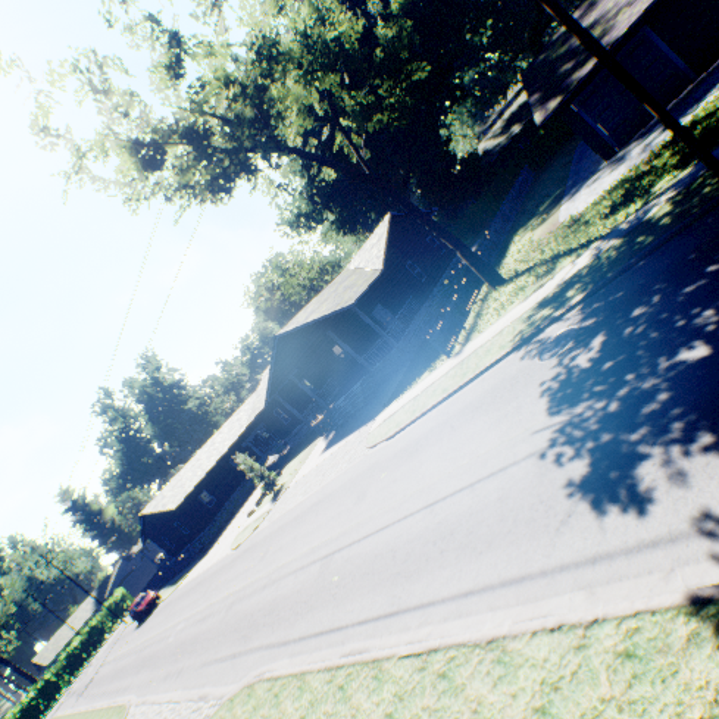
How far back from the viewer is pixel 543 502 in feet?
24.8

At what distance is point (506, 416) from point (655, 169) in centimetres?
1020

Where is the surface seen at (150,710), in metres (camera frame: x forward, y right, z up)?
(17.08, -7.89, -13.26)

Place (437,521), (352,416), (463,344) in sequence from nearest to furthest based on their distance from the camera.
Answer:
(437,521) < (463,344) < (352,416)

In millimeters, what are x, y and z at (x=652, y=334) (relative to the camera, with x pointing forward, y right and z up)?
(8610, 5176, 429)

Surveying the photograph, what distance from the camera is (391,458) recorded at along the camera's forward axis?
15.9 m

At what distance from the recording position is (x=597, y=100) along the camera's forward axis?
21.2 m

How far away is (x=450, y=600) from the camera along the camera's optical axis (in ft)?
25.0

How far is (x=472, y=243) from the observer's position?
4387 cm

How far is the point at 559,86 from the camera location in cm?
2127

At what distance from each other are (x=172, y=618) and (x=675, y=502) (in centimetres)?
3112

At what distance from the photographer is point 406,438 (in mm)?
16100

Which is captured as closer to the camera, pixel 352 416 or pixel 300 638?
pixel 300 638

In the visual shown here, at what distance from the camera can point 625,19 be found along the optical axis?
18957 millimetres

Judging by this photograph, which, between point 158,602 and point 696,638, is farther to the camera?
point 158,602

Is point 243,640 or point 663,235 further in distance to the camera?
point 243,640

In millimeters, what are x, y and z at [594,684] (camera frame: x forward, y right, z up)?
(4626, 2289, -3182)

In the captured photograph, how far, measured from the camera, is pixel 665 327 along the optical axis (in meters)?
8.45

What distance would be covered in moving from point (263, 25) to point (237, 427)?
40707mm

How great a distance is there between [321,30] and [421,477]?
68.9ft

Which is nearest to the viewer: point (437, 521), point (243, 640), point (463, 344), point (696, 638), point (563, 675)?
point (696, 638)

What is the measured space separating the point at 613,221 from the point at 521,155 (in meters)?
31.3

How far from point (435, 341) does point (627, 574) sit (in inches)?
560
